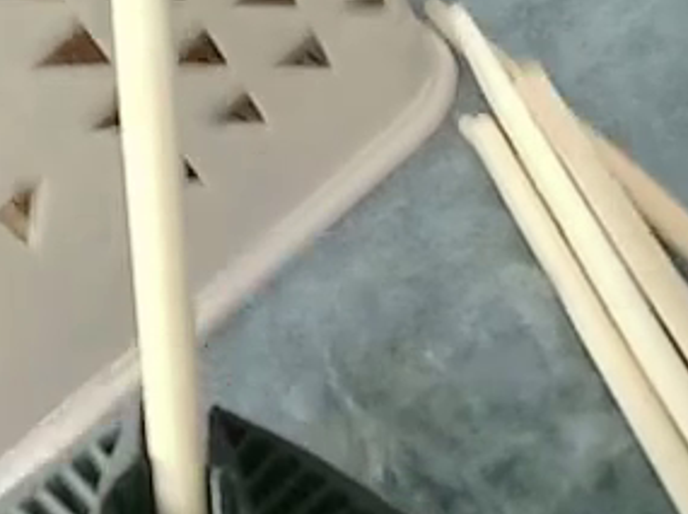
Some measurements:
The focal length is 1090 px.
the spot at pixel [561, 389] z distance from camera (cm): 18.4
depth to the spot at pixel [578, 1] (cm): 23.5
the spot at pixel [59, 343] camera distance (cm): 19.5
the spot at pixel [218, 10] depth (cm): 17.6
